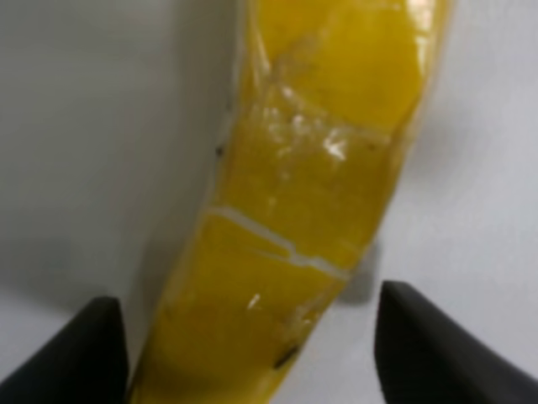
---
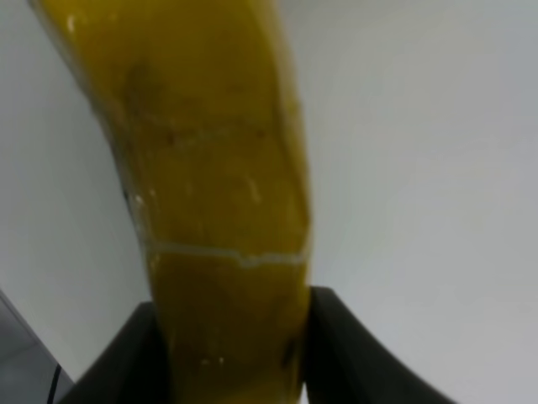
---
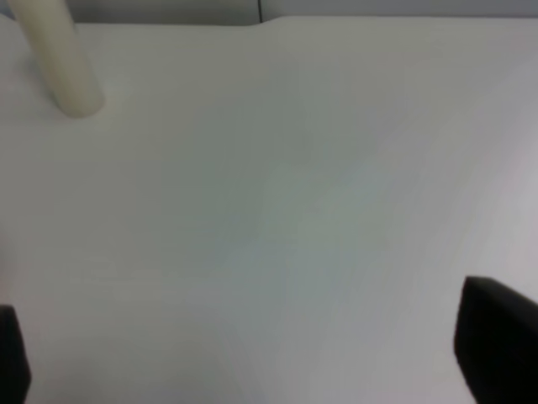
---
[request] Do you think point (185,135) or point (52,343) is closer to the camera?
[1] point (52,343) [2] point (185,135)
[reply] [1] point (52,343)
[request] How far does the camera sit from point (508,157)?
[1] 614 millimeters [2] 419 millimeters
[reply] [2] 419 millimeters
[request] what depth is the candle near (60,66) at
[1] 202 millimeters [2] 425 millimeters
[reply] [2] 425 millimeters
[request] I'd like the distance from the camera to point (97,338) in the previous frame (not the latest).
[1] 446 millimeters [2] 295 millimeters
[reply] [2] 295 millimeters
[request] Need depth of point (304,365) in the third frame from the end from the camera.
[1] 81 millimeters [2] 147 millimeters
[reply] [2] 147 millimeters
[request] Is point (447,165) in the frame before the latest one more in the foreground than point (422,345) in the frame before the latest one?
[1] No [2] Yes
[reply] [2] Yes
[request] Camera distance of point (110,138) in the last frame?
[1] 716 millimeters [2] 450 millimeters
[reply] [2] 450 millimeters
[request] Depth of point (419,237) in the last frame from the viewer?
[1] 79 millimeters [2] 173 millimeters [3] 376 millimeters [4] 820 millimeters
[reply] [3] 376 millimeters
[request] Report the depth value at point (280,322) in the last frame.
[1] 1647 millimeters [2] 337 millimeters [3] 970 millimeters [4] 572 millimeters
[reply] [2] 337 millimeters
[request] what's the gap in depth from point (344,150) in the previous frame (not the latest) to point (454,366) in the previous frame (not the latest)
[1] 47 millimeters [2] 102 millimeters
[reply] [1] 47 millimeters
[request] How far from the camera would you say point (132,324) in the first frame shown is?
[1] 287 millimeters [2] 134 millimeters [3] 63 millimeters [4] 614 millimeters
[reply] [2] 134 millimeters
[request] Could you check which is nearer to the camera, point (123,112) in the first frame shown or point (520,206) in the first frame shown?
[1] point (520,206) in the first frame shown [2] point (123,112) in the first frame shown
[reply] [2] point (123,112) in the first frame shown
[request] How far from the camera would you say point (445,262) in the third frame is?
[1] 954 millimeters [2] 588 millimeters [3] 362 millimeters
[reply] [3] 362 millimeters
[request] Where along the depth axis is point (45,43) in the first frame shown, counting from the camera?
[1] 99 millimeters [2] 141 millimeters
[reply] [1] 99 millimeters
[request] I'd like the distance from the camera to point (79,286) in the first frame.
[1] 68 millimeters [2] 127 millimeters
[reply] [2] 127 millimeters
